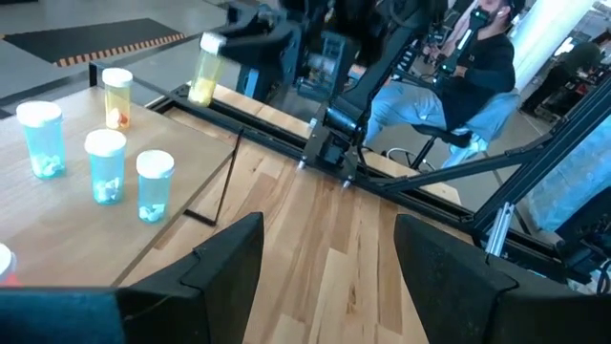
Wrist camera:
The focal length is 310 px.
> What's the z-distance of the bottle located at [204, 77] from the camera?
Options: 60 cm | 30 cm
30 cm
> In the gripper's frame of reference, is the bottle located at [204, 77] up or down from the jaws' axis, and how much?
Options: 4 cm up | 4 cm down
4 cm up
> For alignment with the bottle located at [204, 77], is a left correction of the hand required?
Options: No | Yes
Yes
